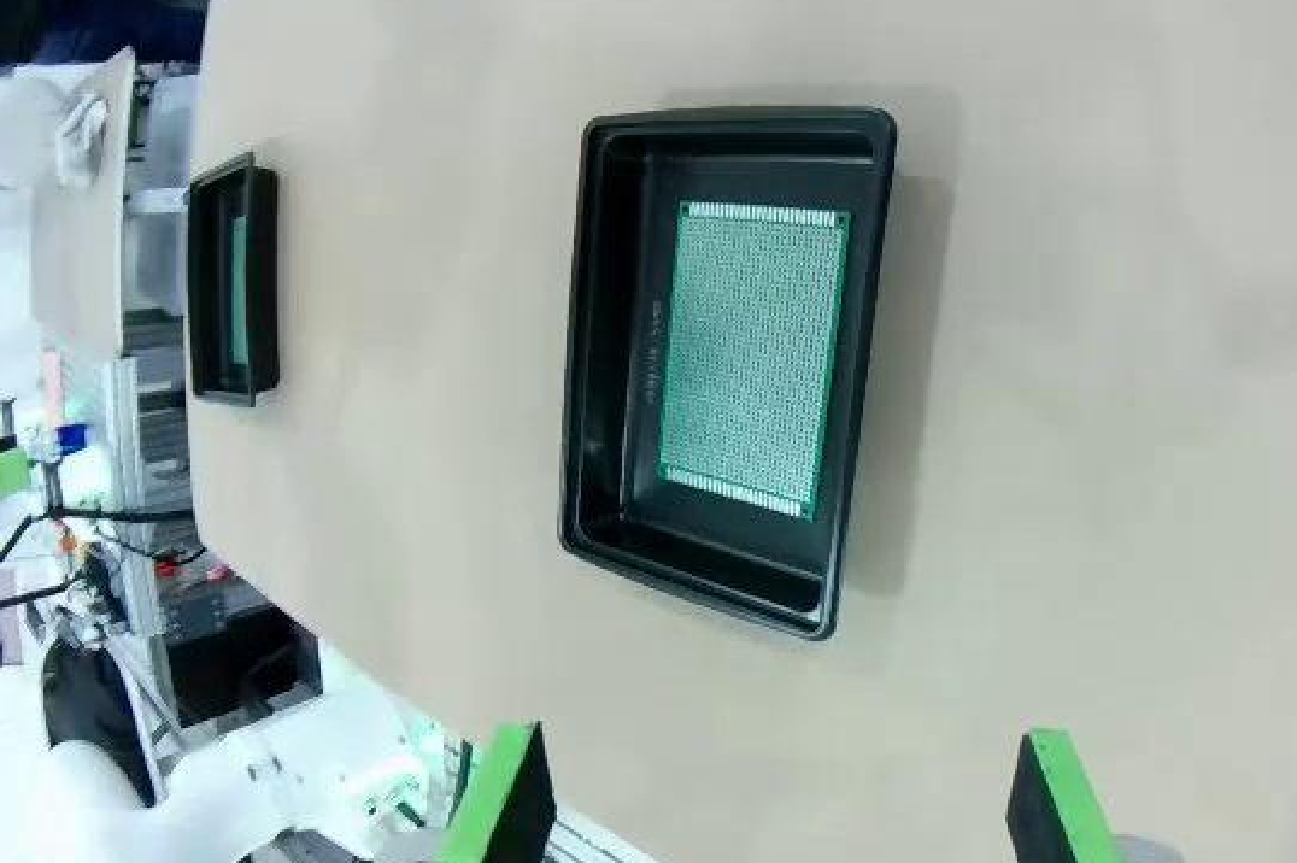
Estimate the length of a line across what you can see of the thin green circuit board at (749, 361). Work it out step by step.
Physical size ≈ 12.1 cm
Endpoints: (736, 500), (765, 205)
Size in the image = √((765 - 736)² + (500 - 205)²) = 296 px
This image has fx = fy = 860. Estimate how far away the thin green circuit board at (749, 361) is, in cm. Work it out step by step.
Depth = focal length × physical size / size in the image = 860 × 12.1 / 296 = 35.2 cm
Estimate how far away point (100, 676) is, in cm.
142.7
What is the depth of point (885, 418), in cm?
31.5
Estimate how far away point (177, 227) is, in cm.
146.6
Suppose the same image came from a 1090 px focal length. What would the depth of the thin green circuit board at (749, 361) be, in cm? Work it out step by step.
Depth = focal length × physical size / size in the image = 1090 × 12.1 / 296 = 44.6 cm
